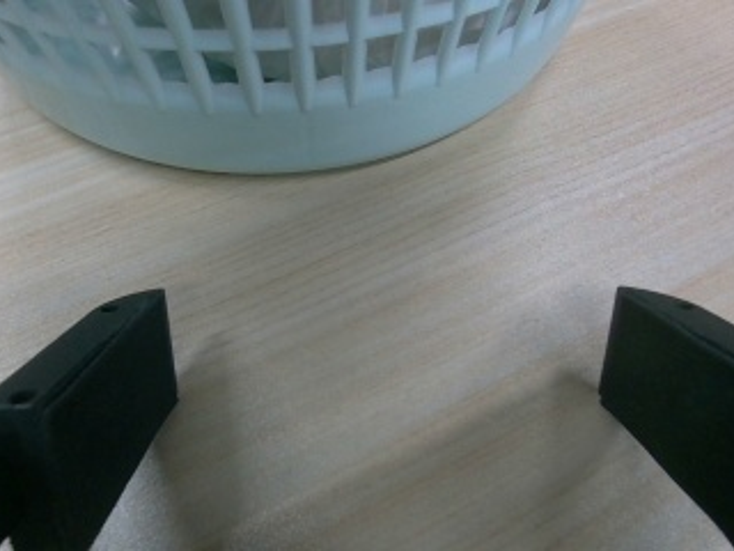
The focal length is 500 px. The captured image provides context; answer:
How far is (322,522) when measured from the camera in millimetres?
94

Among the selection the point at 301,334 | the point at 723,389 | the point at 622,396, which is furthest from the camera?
the point at 301,334

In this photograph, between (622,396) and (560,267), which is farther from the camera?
(560,267)

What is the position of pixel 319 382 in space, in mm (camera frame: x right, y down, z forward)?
(-10, 23, 106)

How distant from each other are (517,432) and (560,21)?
104 millimetres

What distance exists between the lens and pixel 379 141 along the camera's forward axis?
0.409 feet

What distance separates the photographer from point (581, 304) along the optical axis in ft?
0.39

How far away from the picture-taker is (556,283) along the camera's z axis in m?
0.12

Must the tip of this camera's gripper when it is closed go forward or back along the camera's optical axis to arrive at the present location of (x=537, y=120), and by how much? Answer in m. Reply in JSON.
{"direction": "forward", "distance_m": 0.030}

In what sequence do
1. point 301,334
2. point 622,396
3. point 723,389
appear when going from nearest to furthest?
point 723,389 → point 622,396 → point 301,334

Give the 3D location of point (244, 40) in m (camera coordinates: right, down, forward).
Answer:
(-0.023, -0.044, 0.092)

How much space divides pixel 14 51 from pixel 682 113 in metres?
0.17

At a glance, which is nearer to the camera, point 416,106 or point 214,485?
point 214,485

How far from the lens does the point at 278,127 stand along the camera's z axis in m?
0.11

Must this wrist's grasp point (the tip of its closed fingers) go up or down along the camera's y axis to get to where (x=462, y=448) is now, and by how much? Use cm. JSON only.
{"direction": "down", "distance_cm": 2.7}

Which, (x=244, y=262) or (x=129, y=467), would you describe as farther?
(x=244, y=262)

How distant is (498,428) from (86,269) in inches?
3.94

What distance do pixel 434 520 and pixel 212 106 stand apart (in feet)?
0.31

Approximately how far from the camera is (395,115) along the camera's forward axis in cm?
11.9

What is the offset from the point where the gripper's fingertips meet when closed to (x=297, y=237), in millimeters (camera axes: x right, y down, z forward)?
(-23, -17, 8)

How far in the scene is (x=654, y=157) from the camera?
139mm

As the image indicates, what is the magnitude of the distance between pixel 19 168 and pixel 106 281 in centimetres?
4.5

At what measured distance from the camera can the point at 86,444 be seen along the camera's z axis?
0.205ft

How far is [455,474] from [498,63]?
0.10 m

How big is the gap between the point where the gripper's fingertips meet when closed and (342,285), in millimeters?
13

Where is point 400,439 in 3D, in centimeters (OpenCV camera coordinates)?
(0.7, 3.3, 10.1)

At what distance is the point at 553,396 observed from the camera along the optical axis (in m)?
0.11
